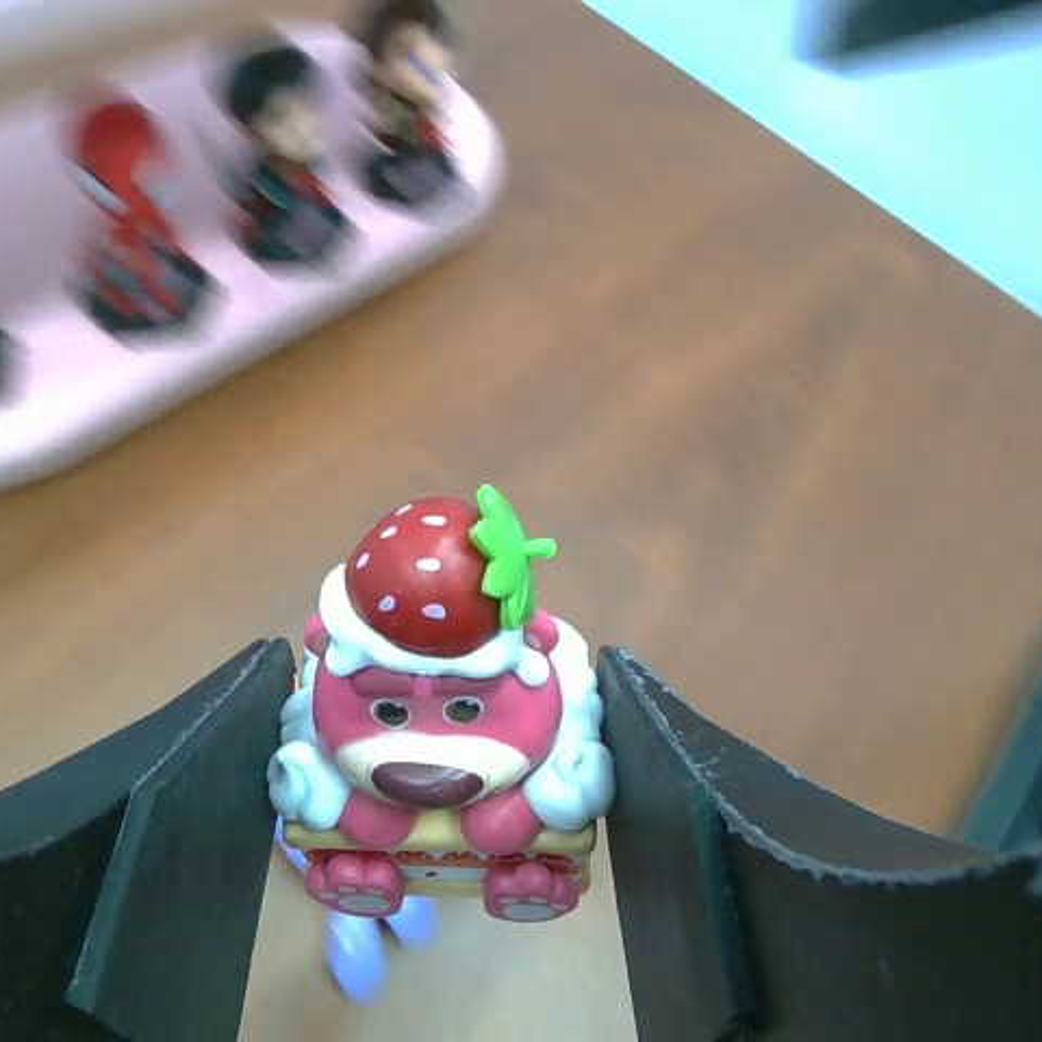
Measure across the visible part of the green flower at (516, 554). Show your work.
Physical size ≈ 1.7 cm
Endpoints: (503, 496), (531, 619)
Size in the image = √((531 − 503)² + (619 − 496)²) = 126 px
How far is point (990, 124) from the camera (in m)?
0.553
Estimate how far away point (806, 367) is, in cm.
47.9
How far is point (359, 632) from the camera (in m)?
0.109
